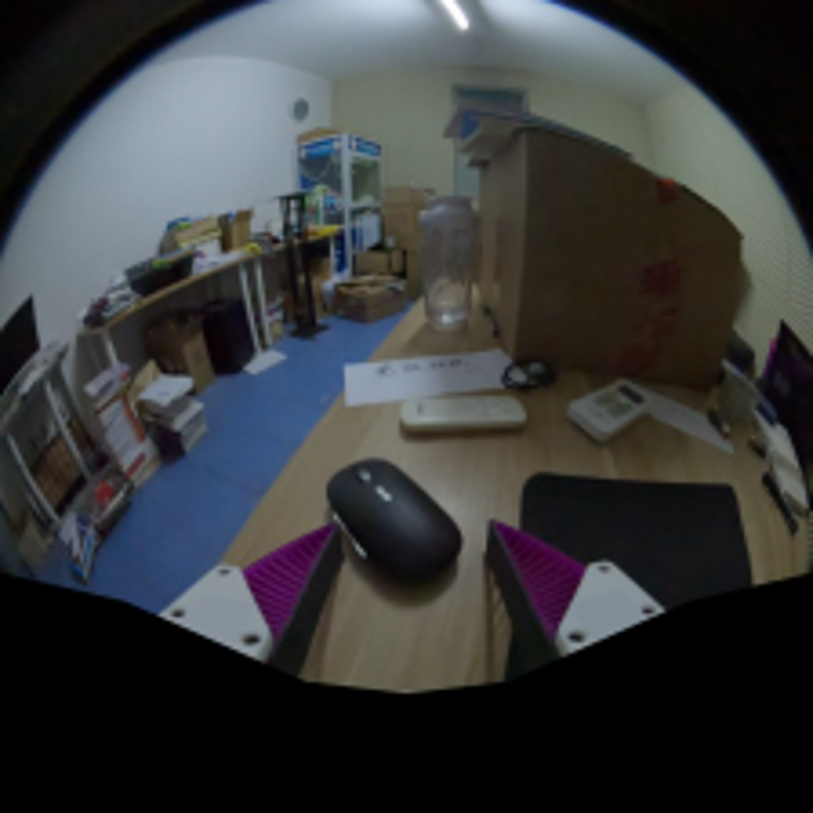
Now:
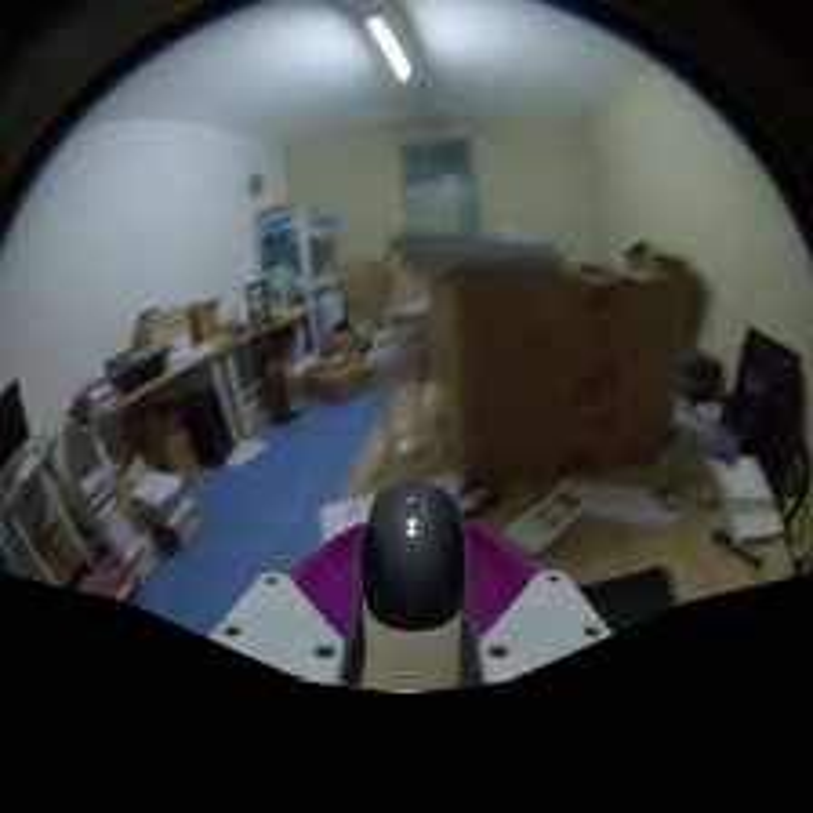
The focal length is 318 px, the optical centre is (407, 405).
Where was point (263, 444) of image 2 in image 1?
[283, 355]
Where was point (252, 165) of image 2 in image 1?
[297, 91]
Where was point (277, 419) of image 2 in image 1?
[301, 332]
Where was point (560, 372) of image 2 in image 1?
[630, 248]
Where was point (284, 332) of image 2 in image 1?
[319, 247]
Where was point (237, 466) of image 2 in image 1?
[254, 375]
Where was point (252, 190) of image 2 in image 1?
[295, 114]
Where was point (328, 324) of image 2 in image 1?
[364, 244]
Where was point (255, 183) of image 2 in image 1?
[300, 107]
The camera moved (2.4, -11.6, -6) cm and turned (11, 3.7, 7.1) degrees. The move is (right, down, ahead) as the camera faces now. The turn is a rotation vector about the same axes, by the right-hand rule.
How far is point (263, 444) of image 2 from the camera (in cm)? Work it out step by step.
Same point in image 1: (283, 355)
Lens distortion: too large to triangulate
Depth ≈ 214.8 cm
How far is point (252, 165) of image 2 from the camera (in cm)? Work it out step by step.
Same point in image 1: (297, 91)
Lens distortion: too large to triangulate
Depth ≈ 248.0 cm
